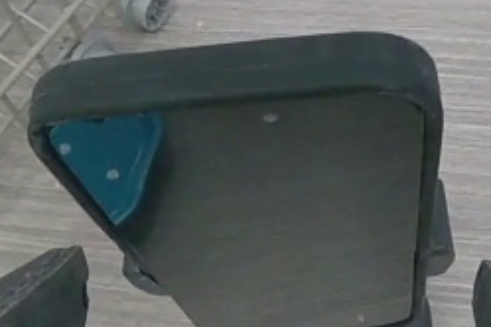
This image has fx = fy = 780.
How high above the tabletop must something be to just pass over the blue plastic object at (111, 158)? approx. 28.1 centimeters
